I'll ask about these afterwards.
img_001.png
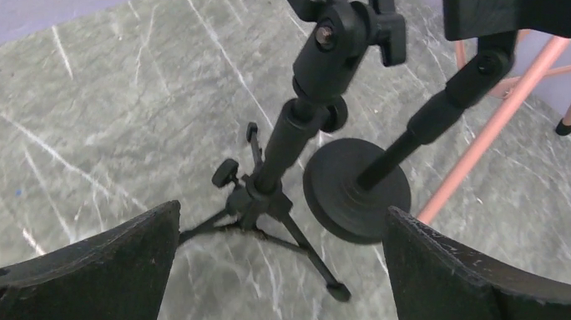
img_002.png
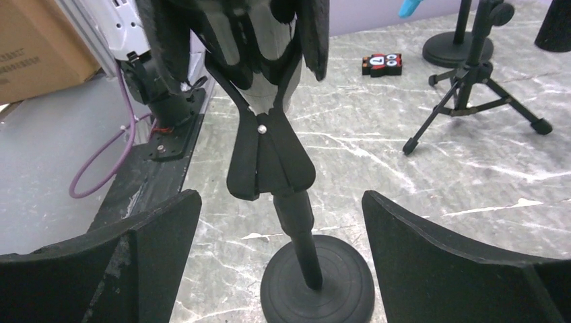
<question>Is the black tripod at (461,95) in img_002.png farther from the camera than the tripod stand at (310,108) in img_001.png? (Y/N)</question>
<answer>Y</answer>
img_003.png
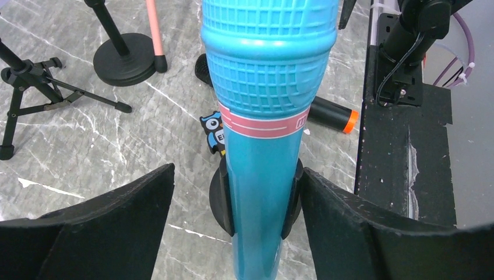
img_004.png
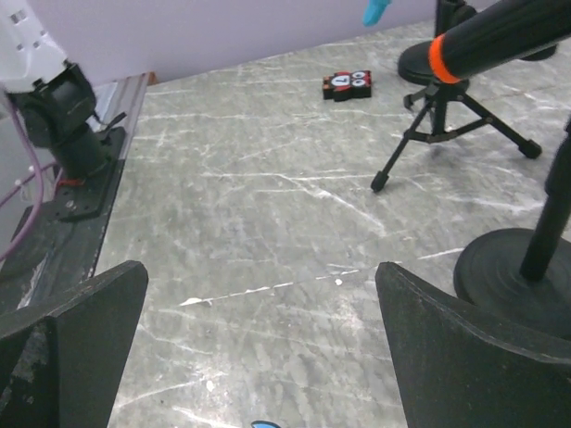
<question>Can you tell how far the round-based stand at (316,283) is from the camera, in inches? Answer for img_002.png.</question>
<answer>11 in</answer>
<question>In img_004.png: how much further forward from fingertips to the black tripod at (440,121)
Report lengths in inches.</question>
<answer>11 in</answer>
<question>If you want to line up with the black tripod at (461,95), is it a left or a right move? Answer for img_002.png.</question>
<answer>right</answer>
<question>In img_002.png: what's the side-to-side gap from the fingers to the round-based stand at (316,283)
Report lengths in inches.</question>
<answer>1 in right</answer>
